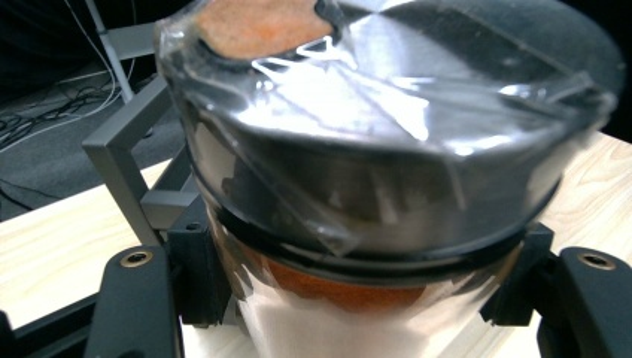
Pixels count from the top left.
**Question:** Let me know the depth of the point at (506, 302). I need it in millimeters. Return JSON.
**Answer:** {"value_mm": 78}

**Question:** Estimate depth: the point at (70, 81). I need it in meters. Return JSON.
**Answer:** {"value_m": 1.699}

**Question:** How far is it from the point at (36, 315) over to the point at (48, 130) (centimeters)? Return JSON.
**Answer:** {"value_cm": 172.4}

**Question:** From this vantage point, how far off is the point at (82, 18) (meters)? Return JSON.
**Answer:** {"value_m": 1.509}

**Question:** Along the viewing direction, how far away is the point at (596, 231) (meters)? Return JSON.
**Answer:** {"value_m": 0.314}

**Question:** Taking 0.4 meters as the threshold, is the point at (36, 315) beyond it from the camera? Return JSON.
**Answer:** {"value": false}

